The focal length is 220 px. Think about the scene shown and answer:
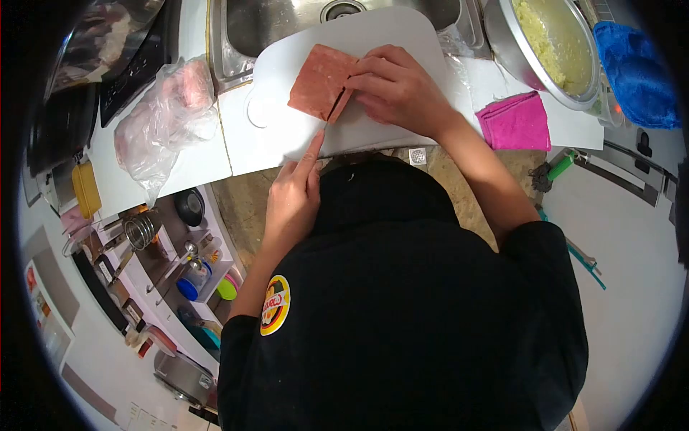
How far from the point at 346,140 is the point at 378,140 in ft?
0.158

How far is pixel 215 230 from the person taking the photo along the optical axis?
52.42 inches

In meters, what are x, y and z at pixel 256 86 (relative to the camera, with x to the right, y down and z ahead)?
(-0.147, -0.188, 0.272)

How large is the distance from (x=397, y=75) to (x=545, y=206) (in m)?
1.754

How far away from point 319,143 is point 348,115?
0.061 metres

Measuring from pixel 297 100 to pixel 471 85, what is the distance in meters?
0.259

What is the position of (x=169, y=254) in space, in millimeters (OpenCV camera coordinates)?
(-1060, 247, 922)

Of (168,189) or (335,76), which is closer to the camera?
(335,76)

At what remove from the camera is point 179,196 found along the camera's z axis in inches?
45.43

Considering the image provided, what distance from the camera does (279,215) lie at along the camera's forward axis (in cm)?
26.2

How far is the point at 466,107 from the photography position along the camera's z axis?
283 millimetres

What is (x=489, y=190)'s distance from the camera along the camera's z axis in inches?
9.55

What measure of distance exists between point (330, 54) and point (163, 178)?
379 millimetres

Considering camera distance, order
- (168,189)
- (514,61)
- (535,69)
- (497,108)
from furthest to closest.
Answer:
1. (168,189)
2. (497,108)
3. (514,61)
4. (535,69)

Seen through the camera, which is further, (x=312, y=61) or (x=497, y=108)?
(x=497, y=108)

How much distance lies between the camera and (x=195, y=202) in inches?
46.51

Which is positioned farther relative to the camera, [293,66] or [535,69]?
[293,66]

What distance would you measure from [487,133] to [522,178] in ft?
4.406

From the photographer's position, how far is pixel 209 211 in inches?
49.61

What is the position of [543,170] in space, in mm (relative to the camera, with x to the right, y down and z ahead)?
(1342, -289, 1112)

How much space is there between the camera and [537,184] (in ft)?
3.842

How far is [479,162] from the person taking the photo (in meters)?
0.232

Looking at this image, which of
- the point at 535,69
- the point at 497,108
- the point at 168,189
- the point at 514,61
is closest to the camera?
the point at 535,69
